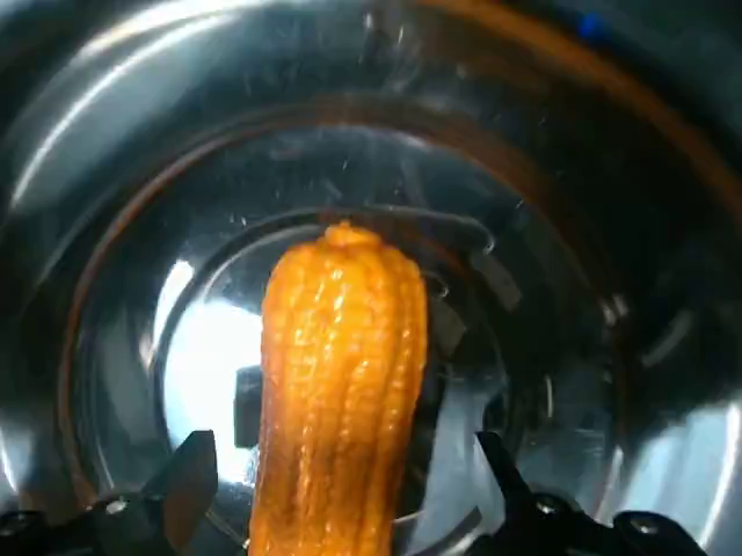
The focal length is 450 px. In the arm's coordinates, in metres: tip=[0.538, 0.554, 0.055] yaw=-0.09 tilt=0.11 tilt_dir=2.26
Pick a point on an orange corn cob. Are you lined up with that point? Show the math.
Orange corn cob: pixel (339, 374)
Going straight down, the gripper lands at: (347, 437)
Offset right in the image ≈ 0.001 m
Offset up in the image ≈ 0.028 m
Image right, in the arm's axes = (cos(yaw), sin(yaw)) = (cos(-0.09), sin(-0.09)) = (0.996, -0.090)
Image up, in the arm's axes = (-sin(yaw), cos(yaw)) = (0.090, 0.996)
Move = offset right × image right + offset up × image up = 0.001 × (0.996, -0.090) + 0.028 × (0.090, 0.996) = (0.004, 0.028) m
New position = tip + move = (0.538, 0.554) + (0.004, 0.028) = (0.542, 0.582) m
Length of the move = √(0.004² + 0.028²) = 0.028 m
Lined up (within 0.02 m)? 0.028 ≥ 0.02, so no
